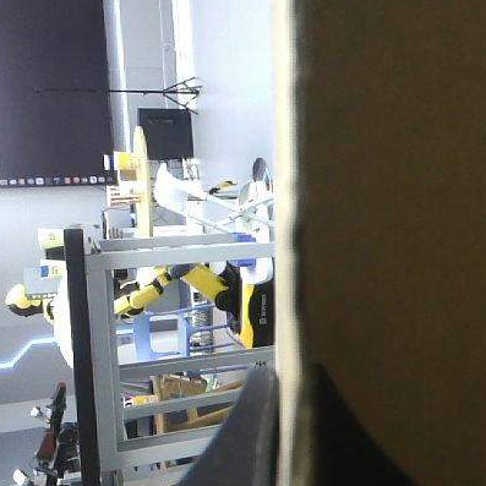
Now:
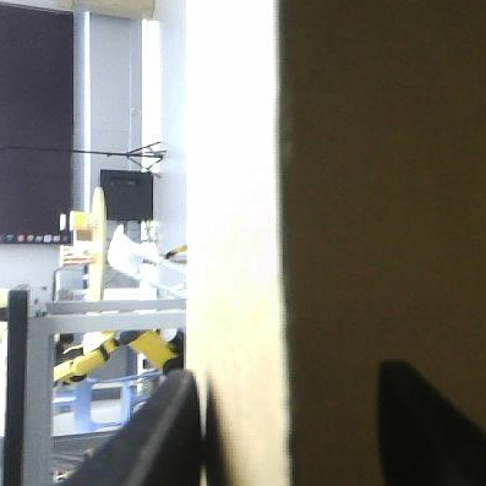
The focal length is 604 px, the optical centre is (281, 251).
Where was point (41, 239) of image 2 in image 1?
[87, 180]
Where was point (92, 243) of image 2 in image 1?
[136, 182]
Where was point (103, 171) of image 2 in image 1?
[141, 110]
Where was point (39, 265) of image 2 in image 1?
[88, 205]
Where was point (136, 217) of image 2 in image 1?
[177, 155]
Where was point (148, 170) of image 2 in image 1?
[185, 107]
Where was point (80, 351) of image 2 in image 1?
[135, 286]
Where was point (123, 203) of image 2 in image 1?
[162, 142]
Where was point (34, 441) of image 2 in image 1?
[103, 370]
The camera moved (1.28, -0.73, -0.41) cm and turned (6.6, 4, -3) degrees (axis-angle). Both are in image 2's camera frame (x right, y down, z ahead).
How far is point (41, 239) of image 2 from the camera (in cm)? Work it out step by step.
Match in image 1: (87, 180)
Lens distortion: small
Corrected for the turn = (87, 180) rotated by (-6.6, -4, 3) degrees = (43, 238)
Disparity in x = 43 - 41 = 2 px, too small to triangulate
Depth ≈ 521.3 cm
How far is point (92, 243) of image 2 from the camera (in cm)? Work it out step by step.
Match in image 1: (136, 182)
Lens distortion: small
Corrected for the turn = (136, 182) rotated by (-6.6, -4, 3) degrees = (94, 243)
Disparity in x = 94 - 92 = 2 px, too small to triangulate
Depth ≈ 346.4 cm
